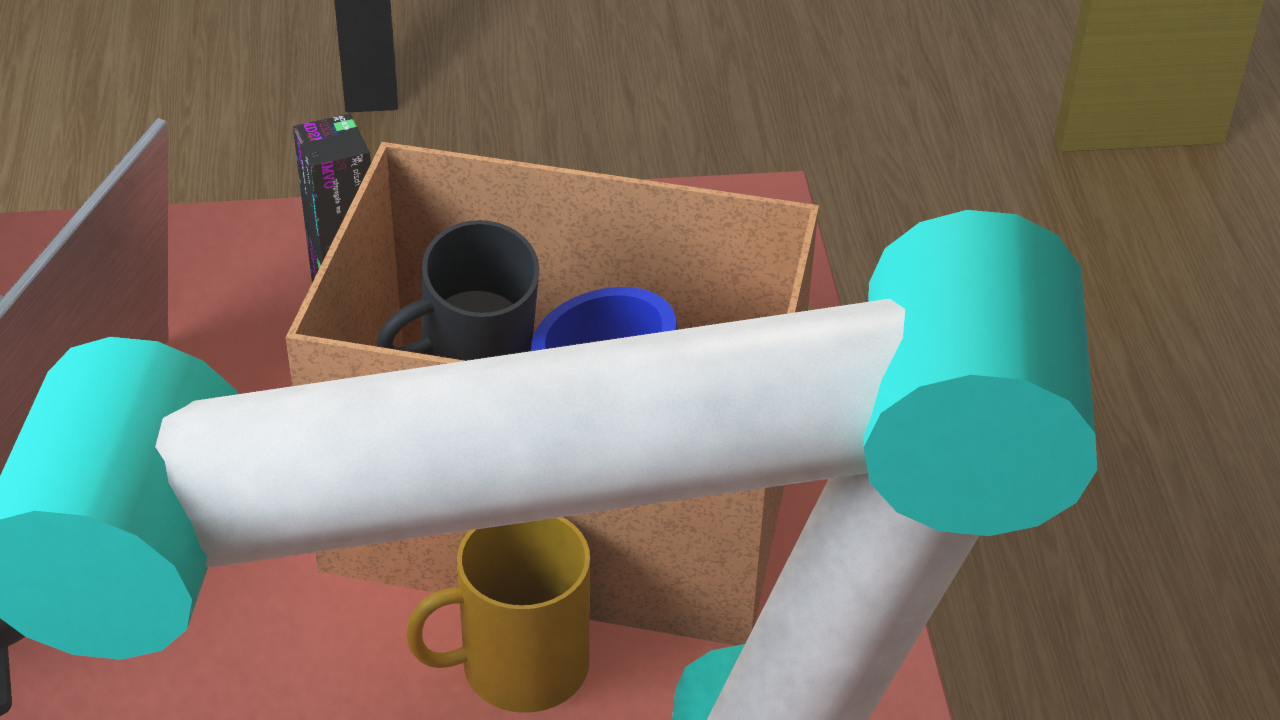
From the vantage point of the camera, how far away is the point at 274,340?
154.5 cm

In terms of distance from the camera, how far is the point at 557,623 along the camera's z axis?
124.5 centimetres

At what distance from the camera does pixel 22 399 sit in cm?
130.5

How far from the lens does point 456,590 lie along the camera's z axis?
1253 mm

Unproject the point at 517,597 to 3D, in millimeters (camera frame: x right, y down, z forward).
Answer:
(-82, 158, 1341)

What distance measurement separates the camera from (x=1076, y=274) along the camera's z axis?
837 mm

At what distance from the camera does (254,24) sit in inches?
122.75

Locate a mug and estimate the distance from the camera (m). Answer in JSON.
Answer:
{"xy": [517, 638], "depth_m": 1.246}

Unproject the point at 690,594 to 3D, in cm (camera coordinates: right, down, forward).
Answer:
(3.3, 15.3, 131.5)

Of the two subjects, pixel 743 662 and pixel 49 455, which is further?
pixel 743 662

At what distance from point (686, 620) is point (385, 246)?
1.095 ft

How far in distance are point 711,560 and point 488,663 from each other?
156mm

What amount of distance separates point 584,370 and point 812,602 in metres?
0.171

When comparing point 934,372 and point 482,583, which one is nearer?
point 934,372

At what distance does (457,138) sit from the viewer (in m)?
2.920

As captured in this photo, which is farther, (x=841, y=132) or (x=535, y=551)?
(x=841, y=132)

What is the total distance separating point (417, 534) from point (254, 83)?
7.511 ft

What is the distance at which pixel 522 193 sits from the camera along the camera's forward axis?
53.92 inches
